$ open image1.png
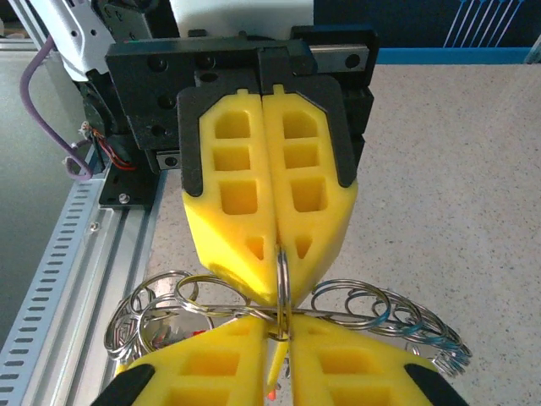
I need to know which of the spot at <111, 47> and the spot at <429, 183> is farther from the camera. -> the spot at <429, 183>
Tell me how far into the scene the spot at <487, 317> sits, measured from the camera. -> 0.356 m
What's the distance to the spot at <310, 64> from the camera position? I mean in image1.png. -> 0.110 m
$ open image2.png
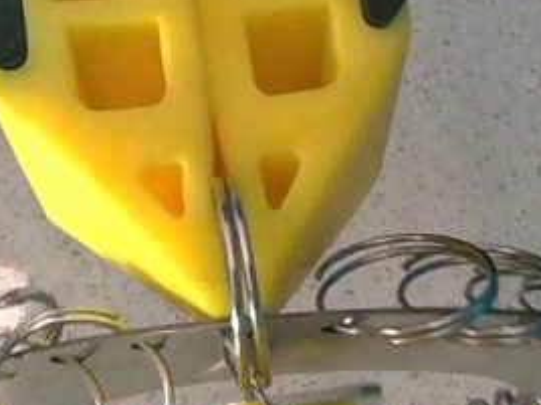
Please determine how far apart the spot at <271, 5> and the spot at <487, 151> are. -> 0.336 m
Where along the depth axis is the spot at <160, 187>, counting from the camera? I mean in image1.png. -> 0.460 m
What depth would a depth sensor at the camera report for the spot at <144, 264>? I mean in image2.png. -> 0.092 m
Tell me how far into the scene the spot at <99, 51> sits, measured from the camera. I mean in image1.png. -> 0.340 m
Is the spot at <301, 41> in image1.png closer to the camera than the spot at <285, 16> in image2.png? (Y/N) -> N
